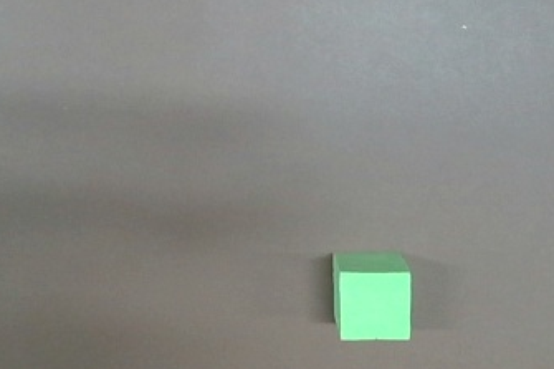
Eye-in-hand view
Looking at this photo, what's the depth of the green cube located at (372, 283)?
A: 52.9 cm
B: 163.1 cm
C: 92.9 cm
D: 30.1 cm
=> A
To pick up the green cube located at (372, 283), how wide is it across?
A: 6.3 cm
B: 11.6 cm
=> A
